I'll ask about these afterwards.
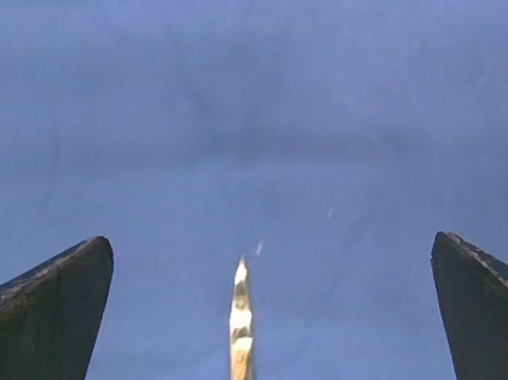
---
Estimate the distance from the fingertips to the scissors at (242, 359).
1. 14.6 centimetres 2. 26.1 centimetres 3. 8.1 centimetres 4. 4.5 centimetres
1. 14.6 centimetres
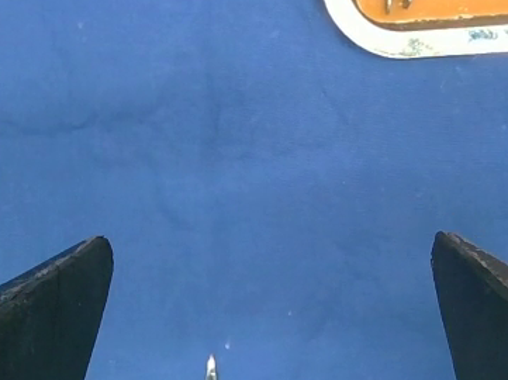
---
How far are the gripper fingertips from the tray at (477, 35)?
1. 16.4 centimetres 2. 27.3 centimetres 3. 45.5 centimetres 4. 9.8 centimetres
1. 16.4 centimetres
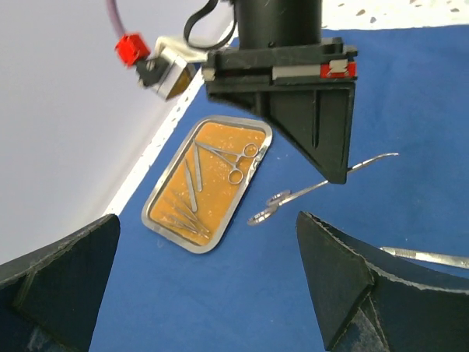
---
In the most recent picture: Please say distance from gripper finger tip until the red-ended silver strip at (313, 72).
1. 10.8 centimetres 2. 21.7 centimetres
1. 10.8 centimetres
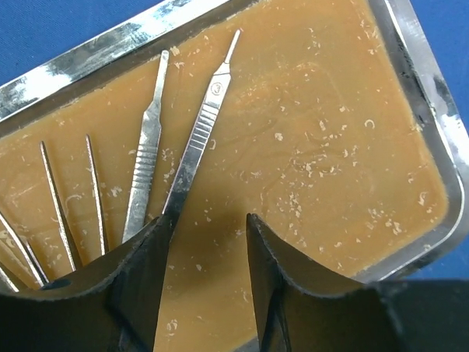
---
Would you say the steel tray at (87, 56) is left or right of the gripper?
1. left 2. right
1. left
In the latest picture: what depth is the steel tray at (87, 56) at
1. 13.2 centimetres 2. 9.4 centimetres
1. 13.2 centimetres
